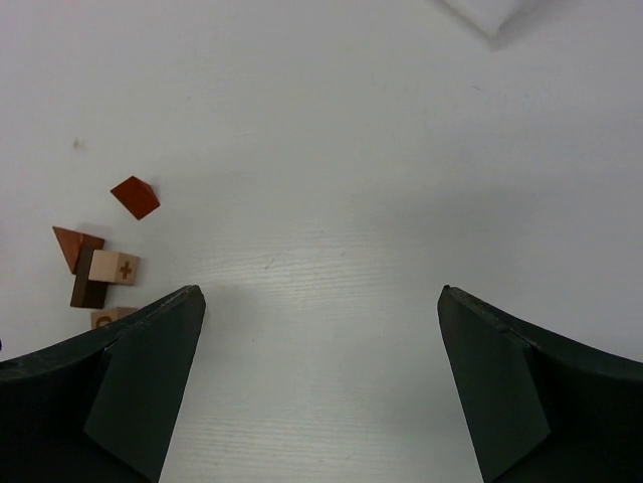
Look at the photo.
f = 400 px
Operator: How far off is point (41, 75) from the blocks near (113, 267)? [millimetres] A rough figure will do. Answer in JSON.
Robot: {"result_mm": 286}
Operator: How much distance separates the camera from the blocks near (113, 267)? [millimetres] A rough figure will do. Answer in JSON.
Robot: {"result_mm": 377}
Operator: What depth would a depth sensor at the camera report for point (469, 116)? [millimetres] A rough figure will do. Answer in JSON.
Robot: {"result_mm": 374}
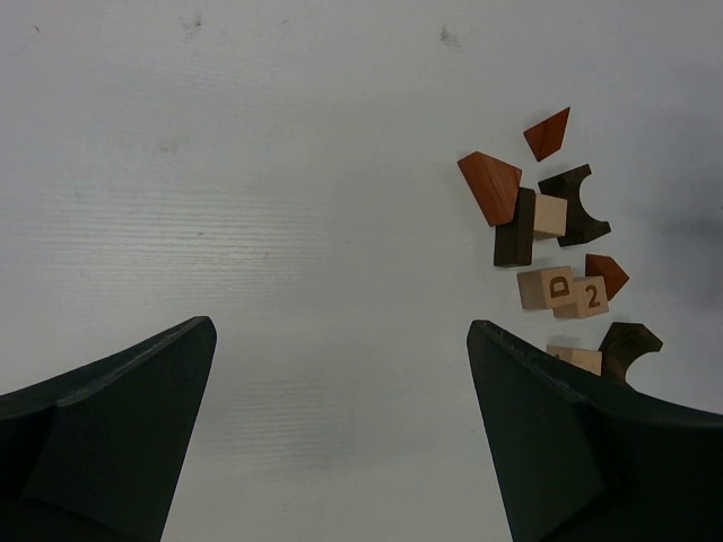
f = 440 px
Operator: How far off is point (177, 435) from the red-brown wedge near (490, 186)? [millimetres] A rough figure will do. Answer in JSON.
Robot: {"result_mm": 279}
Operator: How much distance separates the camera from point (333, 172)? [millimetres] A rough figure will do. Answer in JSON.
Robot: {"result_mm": 321}
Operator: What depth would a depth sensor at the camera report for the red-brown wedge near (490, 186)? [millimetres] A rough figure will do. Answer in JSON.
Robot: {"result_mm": 329}
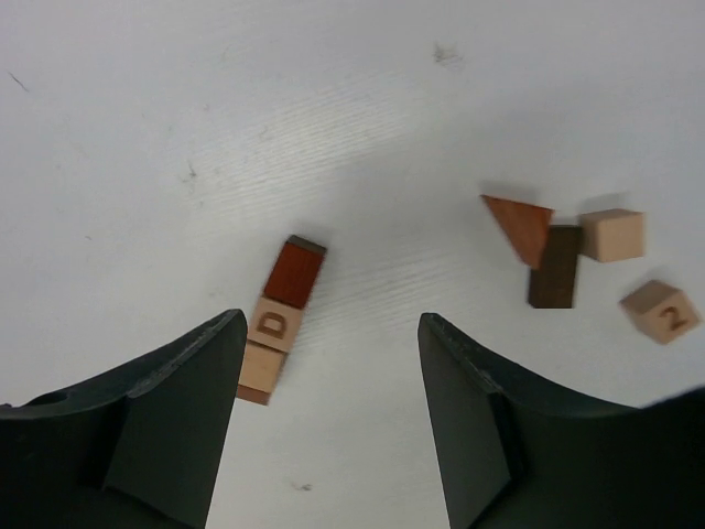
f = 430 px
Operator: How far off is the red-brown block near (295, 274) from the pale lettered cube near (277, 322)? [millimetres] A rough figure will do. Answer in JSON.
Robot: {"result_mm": 33}
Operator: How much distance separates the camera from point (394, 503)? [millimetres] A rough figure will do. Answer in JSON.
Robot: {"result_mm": 371}
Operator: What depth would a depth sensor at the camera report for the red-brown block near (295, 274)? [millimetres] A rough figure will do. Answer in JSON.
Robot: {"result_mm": 281}
